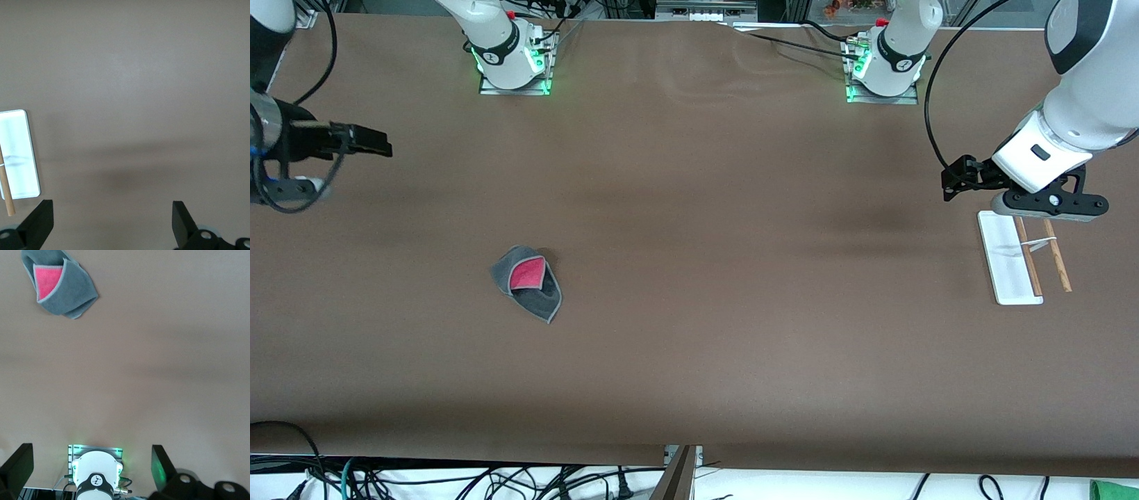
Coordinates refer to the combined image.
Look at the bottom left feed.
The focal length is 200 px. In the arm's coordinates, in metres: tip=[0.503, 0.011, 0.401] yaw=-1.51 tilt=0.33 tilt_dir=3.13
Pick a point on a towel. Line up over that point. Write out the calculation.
Towel: pixel (60, 282)
Where the gripper would land: (105, 331)
Offset right in the picture ≈ -0.093 m
Offset up in the picture ≈ 0.120 m
Picture right, in the arm's axes = (cos(yaw), sin(yaw)) = (cos(-1.51), sin(-1.51)) = (0.061, -0.998)
Picture up, in the arm's axes = (-sin(yaw), cos(yaw)) = (0.998, 0.061)
Move = offset right * picture right + offset up * picture up = -0.093 * (0.061, -0.998) + 0.120 * (0.998, 0.061) = (0.114, 0.100) m
Goal = tip + move = (0.503, 0.011) + (0.114, 0.100) = (0.617, 0.111) m
Length of the move = sqrt(0.114^2 + 0.100^2) = 0.152 m
Already lined up (within 0.02 m)? 0.152 >= 0.02, so no
